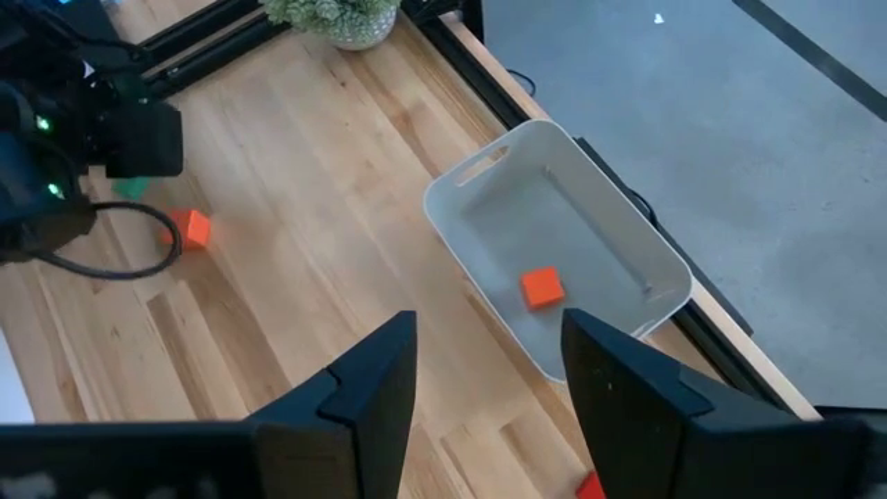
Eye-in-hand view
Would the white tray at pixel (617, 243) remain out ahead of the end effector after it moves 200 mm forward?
Yes

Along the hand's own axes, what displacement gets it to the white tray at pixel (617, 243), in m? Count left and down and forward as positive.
-0.145, 0.086, 0.305

